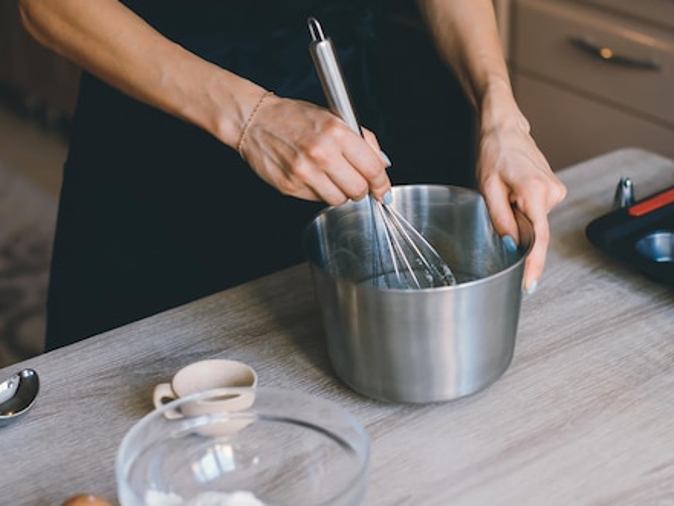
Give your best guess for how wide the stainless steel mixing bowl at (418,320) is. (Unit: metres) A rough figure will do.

Approx. 0.18 m.

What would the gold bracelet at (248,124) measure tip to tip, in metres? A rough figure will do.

Approx. 0.06 m.

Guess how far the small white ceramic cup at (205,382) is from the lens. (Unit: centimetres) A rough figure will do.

Approx. 144 cm.

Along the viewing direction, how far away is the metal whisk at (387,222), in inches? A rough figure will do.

Approx. 59 in.

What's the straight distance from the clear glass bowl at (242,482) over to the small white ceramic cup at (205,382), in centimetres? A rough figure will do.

Approx. 13 cm.

